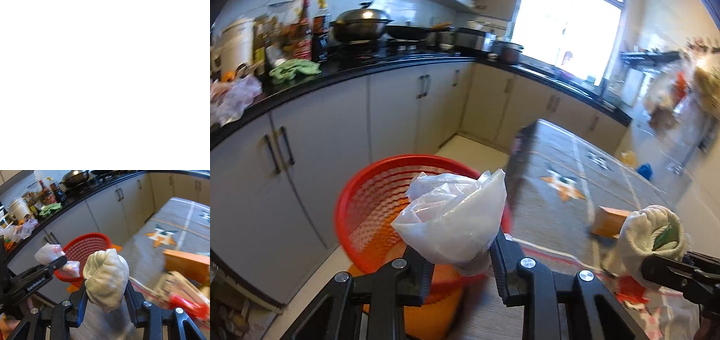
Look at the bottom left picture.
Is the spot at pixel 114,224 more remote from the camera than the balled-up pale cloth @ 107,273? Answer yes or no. Yes.
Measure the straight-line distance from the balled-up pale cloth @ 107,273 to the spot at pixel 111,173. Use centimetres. Roughly 141.0 cm.
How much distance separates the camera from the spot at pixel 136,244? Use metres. 0.292 m from the camera.
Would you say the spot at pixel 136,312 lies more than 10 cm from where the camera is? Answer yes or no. No.
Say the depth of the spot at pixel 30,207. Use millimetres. I'd say 719 mm.
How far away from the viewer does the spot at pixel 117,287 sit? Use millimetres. About 93 mm.
